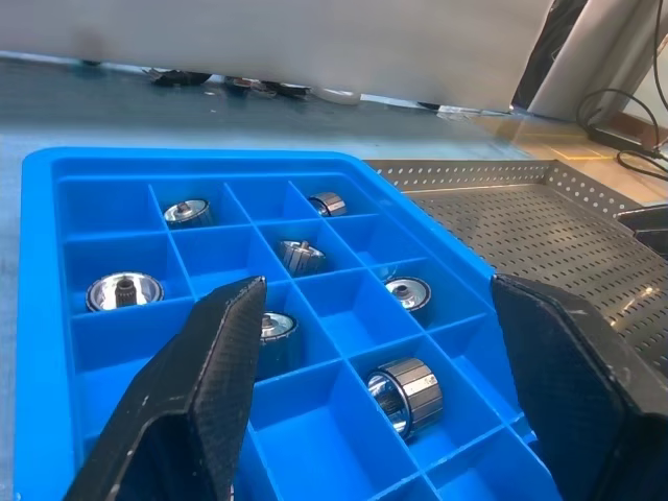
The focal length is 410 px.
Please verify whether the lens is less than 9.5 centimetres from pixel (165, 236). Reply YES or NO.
NO.

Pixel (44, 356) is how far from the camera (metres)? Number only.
0.131

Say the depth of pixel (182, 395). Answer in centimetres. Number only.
6.2

